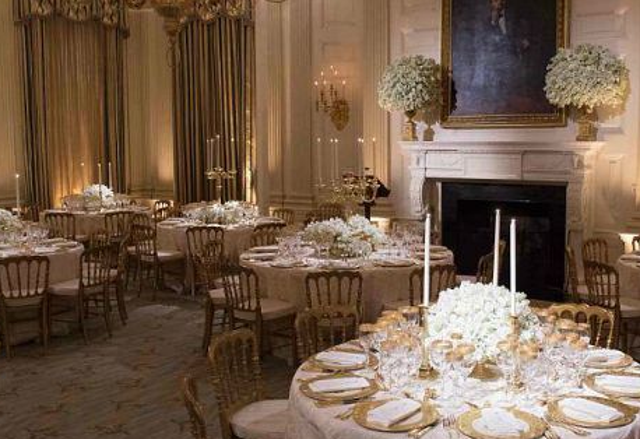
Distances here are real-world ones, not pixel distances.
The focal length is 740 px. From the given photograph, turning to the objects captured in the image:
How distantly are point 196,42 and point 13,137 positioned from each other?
3216 mm

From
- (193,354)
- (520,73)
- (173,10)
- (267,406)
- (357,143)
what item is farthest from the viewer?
(357,143)

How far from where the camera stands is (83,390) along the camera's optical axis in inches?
235

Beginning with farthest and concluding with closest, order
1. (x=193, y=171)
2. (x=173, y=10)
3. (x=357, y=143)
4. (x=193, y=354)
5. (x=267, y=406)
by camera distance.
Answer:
1. (x=193, y=171)
2. (x=357, y=143)
3. (x=193, y=354)
4. (x=173, y=10)
5. (x=267, y=406)

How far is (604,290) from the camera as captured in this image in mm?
6106

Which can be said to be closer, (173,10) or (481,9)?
(173,10)

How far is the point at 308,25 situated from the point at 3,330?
6.07m

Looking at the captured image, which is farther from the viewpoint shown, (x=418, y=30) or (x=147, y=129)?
(x=147, y=129)

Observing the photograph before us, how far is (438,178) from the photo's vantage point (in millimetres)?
9310

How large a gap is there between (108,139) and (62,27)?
6.46 feet

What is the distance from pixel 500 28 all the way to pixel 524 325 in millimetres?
6124

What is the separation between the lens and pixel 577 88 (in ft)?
25.0

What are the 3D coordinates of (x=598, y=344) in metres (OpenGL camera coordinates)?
(1.62, -0.73, -4.23)

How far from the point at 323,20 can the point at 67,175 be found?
5121 millimetres

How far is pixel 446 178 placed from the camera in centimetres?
922

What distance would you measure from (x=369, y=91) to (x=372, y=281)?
4.26m

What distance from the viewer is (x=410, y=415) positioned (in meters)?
2.91

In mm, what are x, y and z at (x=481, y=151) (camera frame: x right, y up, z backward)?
(1961, 823, -8861)

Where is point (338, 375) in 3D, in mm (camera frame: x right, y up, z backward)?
(90, -713, -3436)

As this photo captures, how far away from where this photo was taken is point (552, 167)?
8324mm

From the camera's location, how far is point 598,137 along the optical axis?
26.5 feet

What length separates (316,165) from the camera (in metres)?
10.9
